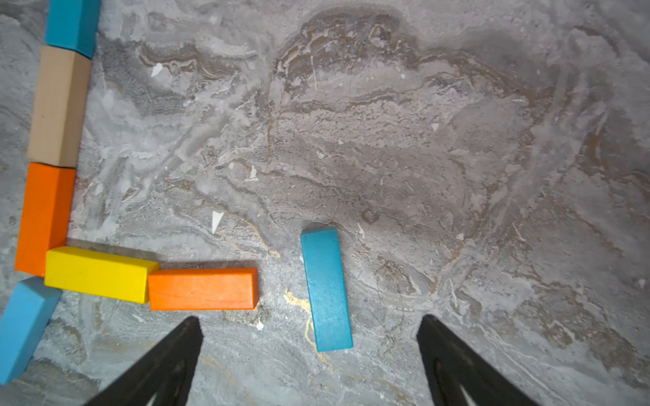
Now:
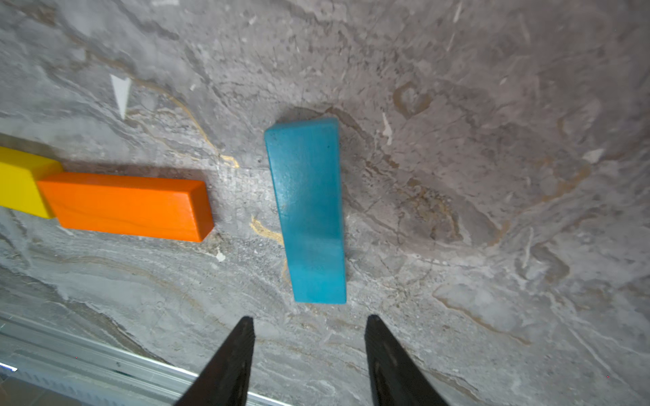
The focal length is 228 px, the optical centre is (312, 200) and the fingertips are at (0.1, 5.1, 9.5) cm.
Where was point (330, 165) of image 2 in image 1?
[335, 251]
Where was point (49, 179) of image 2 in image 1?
[155, 274]
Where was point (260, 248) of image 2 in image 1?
[289, 314]
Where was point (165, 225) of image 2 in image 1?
[231, 298]
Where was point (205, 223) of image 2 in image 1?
[255, 297]
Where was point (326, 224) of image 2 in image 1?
[337, 290]
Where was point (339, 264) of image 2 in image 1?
[346, 319]
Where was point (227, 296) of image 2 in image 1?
[260, 365]
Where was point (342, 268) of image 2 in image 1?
[348, 323]
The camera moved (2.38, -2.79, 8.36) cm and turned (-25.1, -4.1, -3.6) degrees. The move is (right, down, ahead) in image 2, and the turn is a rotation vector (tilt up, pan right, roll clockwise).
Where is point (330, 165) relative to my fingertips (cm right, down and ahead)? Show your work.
Match in image 1: (335, 251)
Lens distortion: small
Corrected for the turn = (335, 251) rotated by (25.1, 4.1, 3.6) degrees = (352, 151)
Shift in x = 352 - 330 = 22 px
Pixels from centre = 352 - 312 = 40 px
Depth = (focal length * move right - pixels from centre * move ahead) / shift = (228 * 2.38 - 40 * 8.36) / 22 = (542.64 - 334.4) / 22 = 208.24 / 22 = 9.5 cm
Right of the camera = (x - centre x) * depth / focal length = (330 - 312) * 9.5 / 228 = 0.8 cm
Down from the camera = (y - centre y) * depth / focal length = (165 - 200) * 9.5 / 228 = -1.5 cm
Offset = (right, down, depth) - fingertips = (0.8, -1.5, 9.5) - (0.1, 5.1, 9.5) = (0.7, -6.6, 0.0) cm
Between the fingers? no
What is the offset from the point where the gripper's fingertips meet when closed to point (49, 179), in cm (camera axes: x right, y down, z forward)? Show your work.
Match in image 1: (155, 274)
Lens distortion: small
Corrected for the turn = (155, 274) rotated by (25.1, 4.1, 3.6) degrees = (182, 162)
Shift in x = 182 - 49 = 133 px
Pixels from centre = 182 - 312 = -130 px
Depth = (focal length * move right - pixels from centre * move ahead) / shift = (228 * 2.38 - (-130) * 8.36) / 133 = (542.64 - (-1086.8)) / 133 = 1629.44 / 133 = 12.3 cm
Right of the camera = (x - centre x) * depth / focal length = (49 - 312) * 12.3 / 228 = -14.2 cm
Down from the camera = (y - centre y) * depth / focal length = (179 - 200) * 12.3 / 228 = -1.1 cm
Offset = (right, down, depth) - fingertips = (-14.2, -1.1, 12.3) - (0.1, 5.1, 9.5) = (-14.3, -6.2, 2.8) cm
Between the fingers? no
